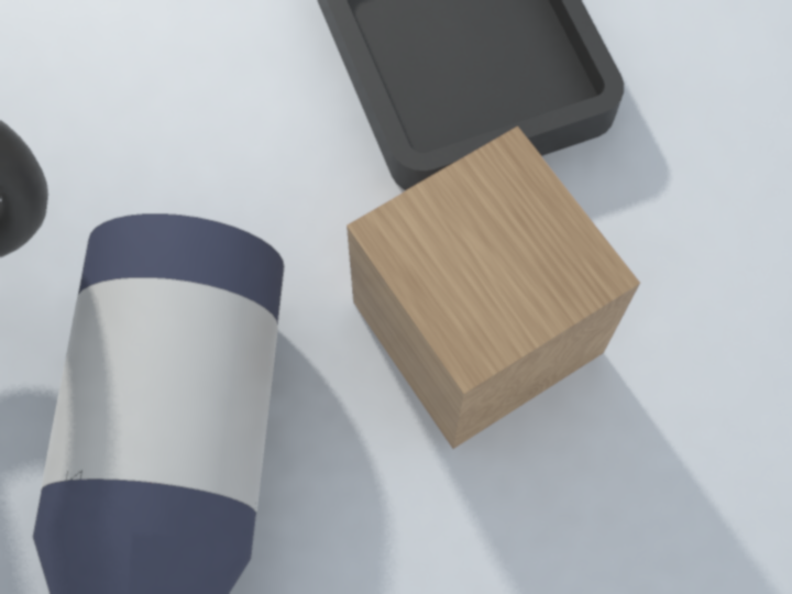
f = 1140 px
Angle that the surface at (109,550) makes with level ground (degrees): 27
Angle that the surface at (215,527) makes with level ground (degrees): 50
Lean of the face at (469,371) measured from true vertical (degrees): 90
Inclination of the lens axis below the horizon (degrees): 68
